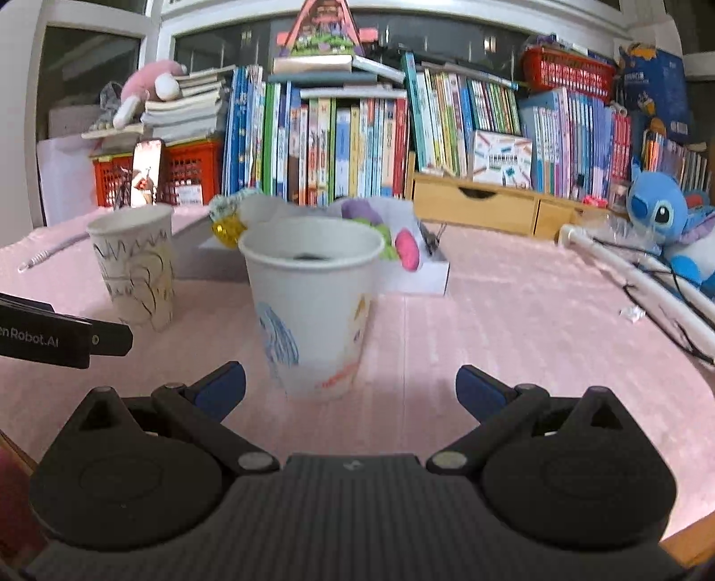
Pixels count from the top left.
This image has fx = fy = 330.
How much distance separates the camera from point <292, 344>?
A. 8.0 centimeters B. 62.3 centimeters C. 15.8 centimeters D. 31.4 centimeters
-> C.
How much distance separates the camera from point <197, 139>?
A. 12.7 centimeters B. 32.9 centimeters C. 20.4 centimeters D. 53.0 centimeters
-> D.
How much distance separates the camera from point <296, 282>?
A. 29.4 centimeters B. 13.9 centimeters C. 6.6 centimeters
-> B.
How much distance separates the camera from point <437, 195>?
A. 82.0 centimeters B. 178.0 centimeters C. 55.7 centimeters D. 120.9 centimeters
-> C.
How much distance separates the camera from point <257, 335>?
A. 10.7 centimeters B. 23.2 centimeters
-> B.
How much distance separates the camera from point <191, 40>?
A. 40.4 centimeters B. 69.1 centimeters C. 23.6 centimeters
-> B.
